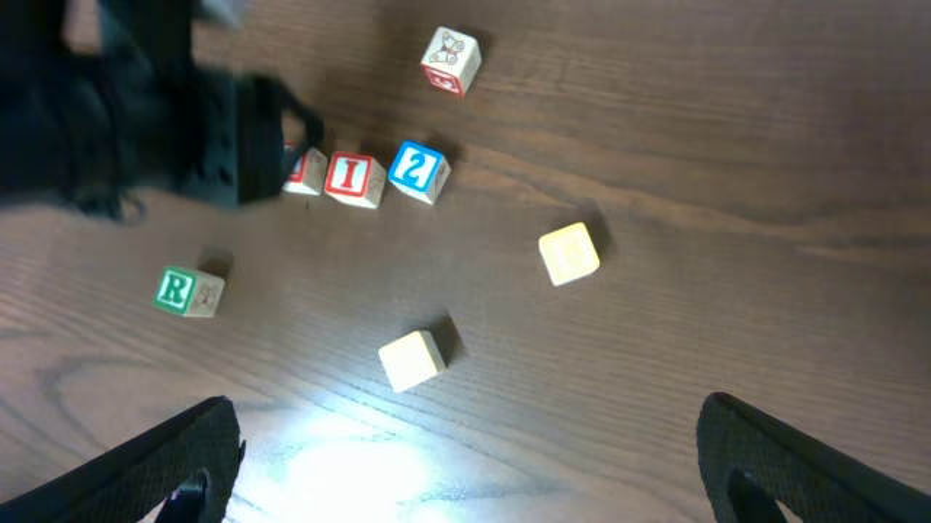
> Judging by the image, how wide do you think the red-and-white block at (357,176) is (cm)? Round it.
4
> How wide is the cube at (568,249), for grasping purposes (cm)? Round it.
3
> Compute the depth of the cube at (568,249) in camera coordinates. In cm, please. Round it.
29
